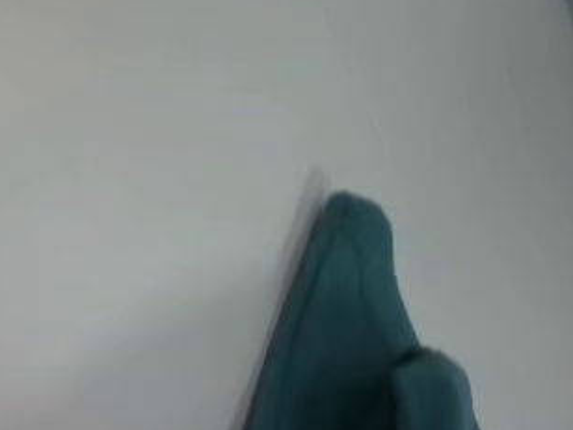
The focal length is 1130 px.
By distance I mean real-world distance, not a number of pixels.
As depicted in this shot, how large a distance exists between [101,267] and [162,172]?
0.041 meters

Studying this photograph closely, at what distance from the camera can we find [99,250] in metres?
0.223

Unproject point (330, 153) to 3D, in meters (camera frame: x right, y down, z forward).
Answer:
(0.014, -0.019, 0.360)

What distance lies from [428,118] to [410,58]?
1.02 inches

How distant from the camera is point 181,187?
0.263 m

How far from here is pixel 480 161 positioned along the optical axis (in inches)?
21.37

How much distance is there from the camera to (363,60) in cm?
41.9

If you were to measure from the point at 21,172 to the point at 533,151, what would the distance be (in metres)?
0.492

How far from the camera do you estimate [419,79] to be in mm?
484

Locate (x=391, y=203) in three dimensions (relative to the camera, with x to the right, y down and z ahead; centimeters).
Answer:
(3.7, -0.4, 40.2)

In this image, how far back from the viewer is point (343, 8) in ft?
1.367

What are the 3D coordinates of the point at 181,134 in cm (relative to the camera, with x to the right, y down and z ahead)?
(-2.5, -1.9, 27.1)

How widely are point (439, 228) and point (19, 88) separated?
0.850 ft

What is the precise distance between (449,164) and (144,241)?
0.268m

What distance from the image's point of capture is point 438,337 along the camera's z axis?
0.403 metres

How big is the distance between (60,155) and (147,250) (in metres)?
0.031

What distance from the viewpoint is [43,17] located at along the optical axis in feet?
0.754

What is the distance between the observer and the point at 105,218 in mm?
228
